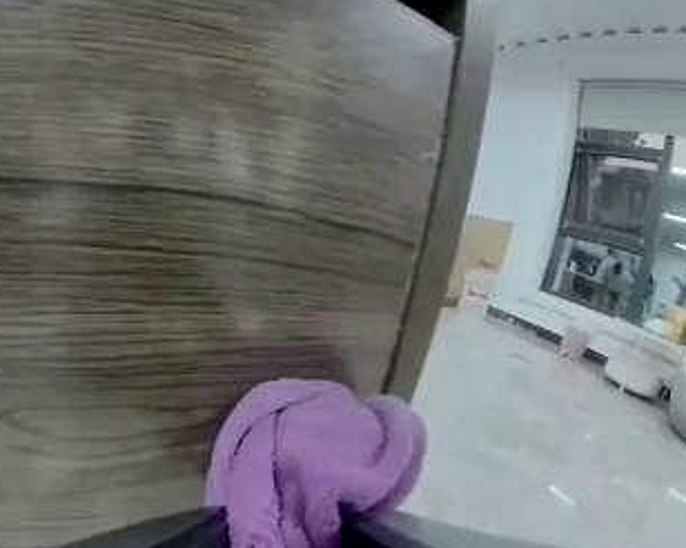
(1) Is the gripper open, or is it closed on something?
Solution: The gripper is closed on something.
(2) Distance between the wood-grain cabinet door at x=1, y=243 and point x=513, y=63 please
Solution: It comes to 4.59 metres.
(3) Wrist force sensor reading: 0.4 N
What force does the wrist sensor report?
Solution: The wrist sensor reports a force of 0.4 N.
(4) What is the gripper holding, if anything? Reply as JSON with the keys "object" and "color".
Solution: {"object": "cloth", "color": "purple"}
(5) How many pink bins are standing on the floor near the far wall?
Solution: There is one pink bin near the far wall.
